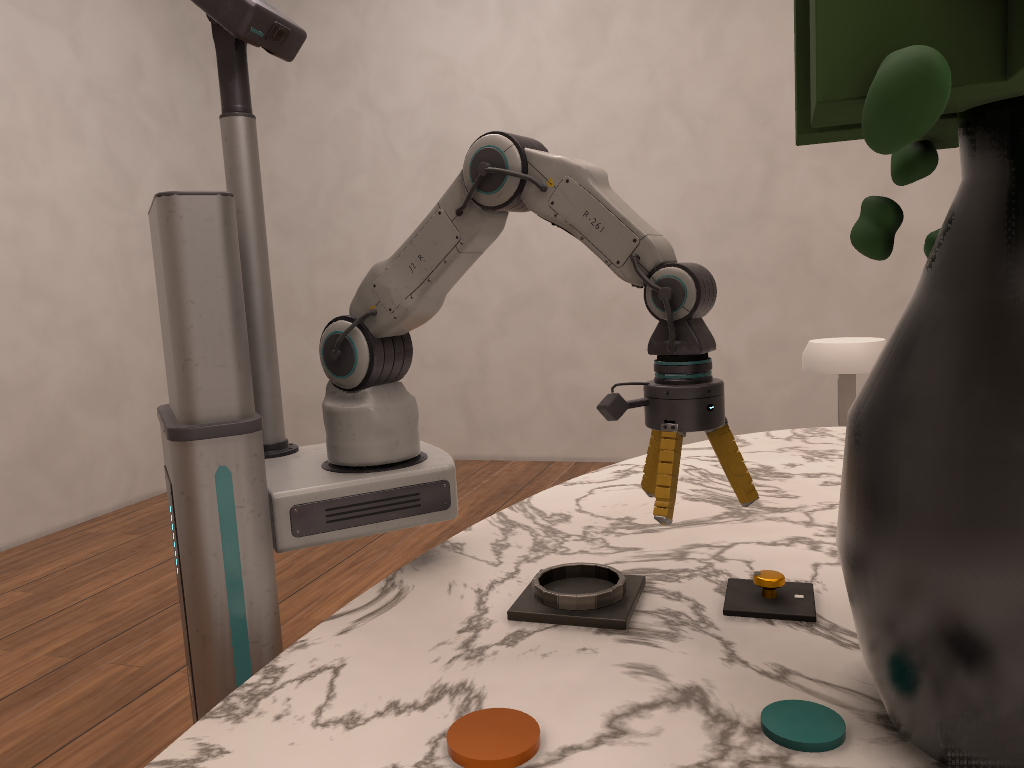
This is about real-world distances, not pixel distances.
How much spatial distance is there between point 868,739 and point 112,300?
479.3 centimetres

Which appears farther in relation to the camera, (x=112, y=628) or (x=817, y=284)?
(x=817, y=284)

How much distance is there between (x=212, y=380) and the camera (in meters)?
0.94

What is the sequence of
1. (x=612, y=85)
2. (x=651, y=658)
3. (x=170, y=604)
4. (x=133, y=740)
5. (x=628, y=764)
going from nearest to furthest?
(x=628, y=764), (x=651, y=658), (x=133, y=740), (x=170, y=604), (x=612, y=85)

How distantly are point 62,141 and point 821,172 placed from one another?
4175 mm

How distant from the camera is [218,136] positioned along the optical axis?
5498 mm

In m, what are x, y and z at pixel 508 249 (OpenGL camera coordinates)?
(-0.023, 0.866, -5.126)

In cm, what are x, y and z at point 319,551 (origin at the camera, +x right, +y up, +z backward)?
(-88.2, -76.8, -365.0)

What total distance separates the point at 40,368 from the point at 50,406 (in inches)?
8.17

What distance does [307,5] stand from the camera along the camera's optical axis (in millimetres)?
5342

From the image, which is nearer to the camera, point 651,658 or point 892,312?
point 651,658

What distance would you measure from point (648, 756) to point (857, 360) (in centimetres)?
197.0

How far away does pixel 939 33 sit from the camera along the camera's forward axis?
1.720 ft

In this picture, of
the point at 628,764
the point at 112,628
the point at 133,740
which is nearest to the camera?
the point at 628,764

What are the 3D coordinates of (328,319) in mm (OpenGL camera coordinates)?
(-1293, 455, -5613)

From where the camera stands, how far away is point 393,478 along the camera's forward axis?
42.20 inches

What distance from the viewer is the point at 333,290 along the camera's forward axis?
18.271 feet

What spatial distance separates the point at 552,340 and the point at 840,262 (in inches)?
69.26

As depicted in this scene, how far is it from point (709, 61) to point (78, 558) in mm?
4244

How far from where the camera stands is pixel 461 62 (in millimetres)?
5059

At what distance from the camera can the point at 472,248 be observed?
100.9 centimetres

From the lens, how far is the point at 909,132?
475 millimetres
